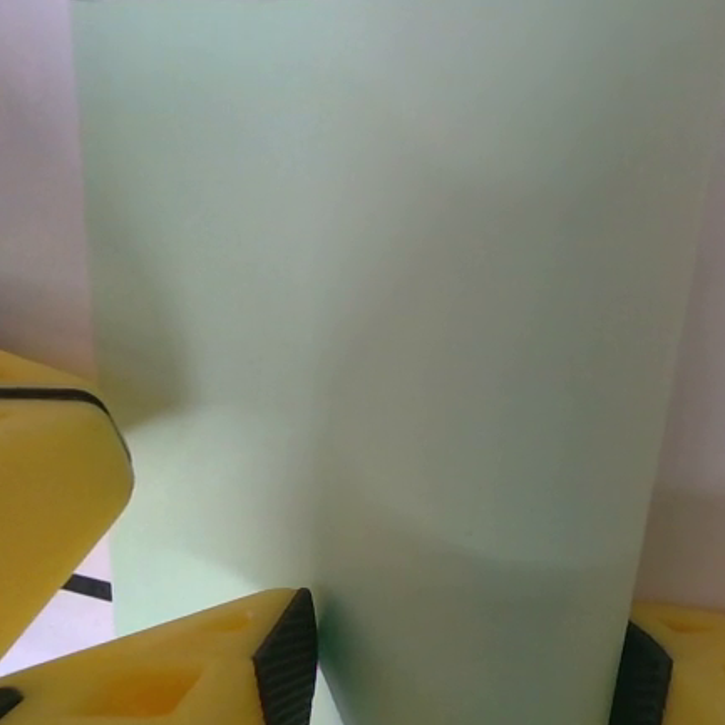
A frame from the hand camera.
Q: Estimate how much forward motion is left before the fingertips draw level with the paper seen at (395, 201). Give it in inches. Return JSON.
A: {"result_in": 0.2}
